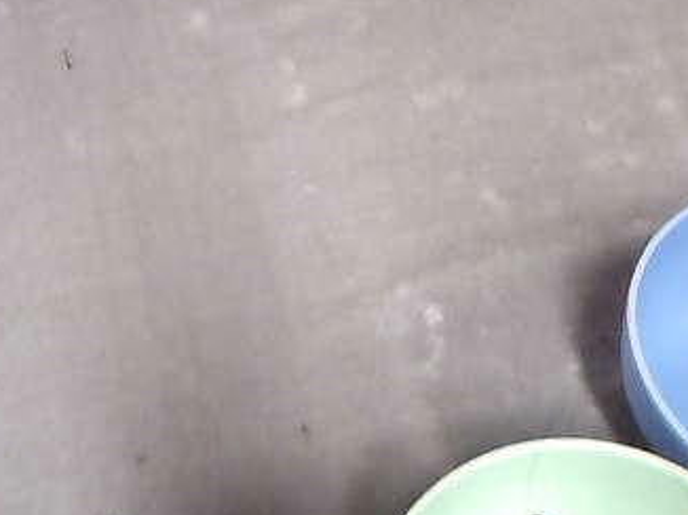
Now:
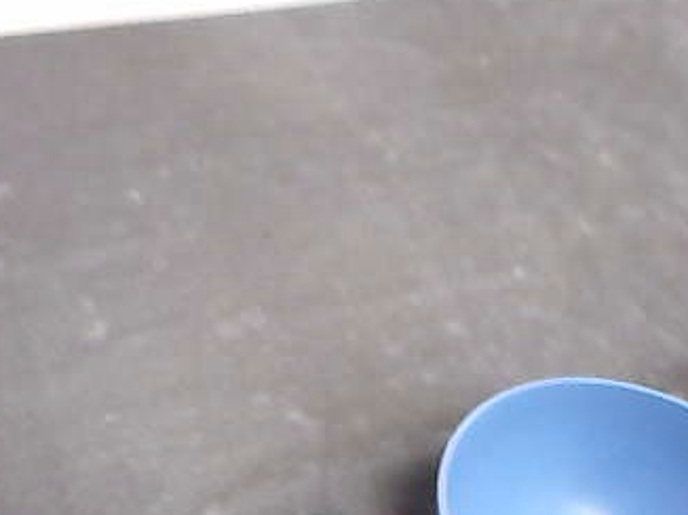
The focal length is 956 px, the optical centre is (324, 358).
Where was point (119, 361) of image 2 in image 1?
[318, 130]
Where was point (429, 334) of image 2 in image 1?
[637, 111]
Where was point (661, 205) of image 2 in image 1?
out of view
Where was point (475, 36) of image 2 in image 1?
out of view
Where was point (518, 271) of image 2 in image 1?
out of view
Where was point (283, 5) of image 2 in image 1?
out of view
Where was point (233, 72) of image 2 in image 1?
out of view
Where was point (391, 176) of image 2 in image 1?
out of view
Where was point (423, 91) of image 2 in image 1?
out of view
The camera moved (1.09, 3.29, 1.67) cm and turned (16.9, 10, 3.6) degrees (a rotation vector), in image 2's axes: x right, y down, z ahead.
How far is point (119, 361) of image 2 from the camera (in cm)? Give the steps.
Same point in image 1: (318, 130)
Lens distortion: small
Without the rotation = (318, 130) rotated by (-16.9, -10, -3.6) degrees = (145, 421)
Disparity in y = 421 - 361 = 60 px
Pixels from centre = 421 - 358 = 63 px
Depth = (focal length × move down - pixels from centre × move ahead) / disparity = (956 × 3.29 - 63 × 1.67) / 60 = (3145.24 - 105.21) / 60 = 3040.03 / 60 = 50.7 cm
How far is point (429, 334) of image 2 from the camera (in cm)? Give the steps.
Same point in image 1: (637, 111)
Lens distortion: small
Without the rotation = (637, 111) rotated by (-16.9, -10, -3.6) degrees = (446, 390)
Disparity in y = 390 - 334 = 56 px
Pixels from centre = 390 - 358 = 32 px
Depth = (focal length × move down - pixels from centre × move ahead) / disparity = (956 × 3.29 - 32 × 1.67) / 56 = (3145.24 - 53.44) / 56 = 3091.8 / 56 = 55.2 cm
